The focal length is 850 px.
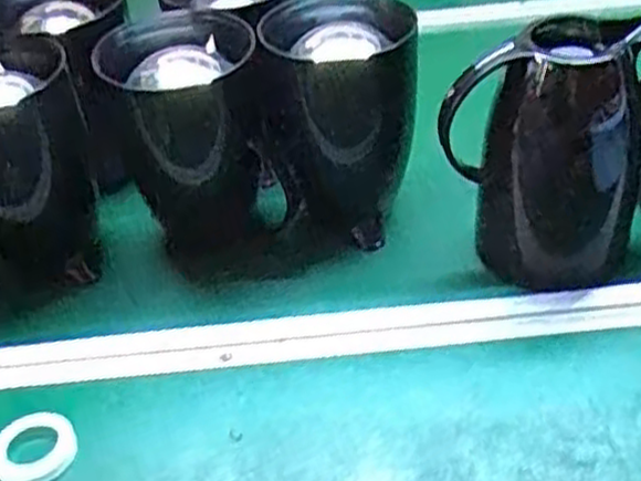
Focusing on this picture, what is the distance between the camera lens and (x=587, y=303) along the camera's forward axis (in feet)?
2.284

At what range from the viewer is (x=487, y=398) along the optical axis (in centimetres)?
62.5

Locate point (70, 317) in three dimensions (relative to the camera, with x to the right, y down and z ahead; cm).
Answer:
(-25.6, 7.9, 87.6)

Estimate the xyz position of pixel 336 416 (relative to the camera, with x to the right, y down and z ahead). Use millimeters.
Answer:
(12, 129, 622)

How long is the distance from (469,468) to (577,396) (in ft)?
0.341

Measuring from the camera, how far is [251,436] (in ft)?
2.010

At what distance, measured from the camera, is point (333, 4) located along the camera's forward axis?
2.680 ft

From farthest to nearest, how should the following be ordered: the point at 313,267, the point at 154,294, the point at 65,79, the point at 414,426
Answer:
1. the point at 154,294
2. the point at 313,267
3. the point at 65,79
4. the point at 414,426

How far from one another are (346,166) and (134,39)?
0.215m

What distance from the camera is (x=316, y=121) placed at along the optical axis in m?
0.738

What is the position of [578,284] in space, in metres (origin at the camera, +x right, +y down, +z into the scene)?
(0.217, 0.037, 0.714)

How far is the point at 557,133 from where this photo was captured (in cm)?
66.7

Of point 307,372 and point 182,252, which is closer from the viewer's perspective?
point 307,372

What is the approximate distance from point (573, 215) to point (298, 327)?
242 millimetres

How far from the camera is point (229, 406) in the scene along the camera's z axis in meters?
0.634

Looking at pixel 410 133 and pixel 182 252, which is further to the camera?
pixel 182 252

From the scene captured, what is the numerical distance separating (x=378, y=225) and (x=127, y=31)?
27.9 centimetres

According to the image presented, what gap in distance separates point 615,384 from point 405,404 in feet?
0.516

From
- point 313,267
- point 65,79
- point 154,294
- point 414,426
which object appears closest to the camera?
point 414,426

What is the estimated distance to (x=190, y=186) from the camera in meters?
0.794

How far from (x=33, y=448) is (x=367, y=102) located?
1.265 feet

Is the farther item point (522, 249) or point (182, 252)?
point (182, 252)

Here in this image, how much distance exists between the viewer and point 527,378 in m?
0.637
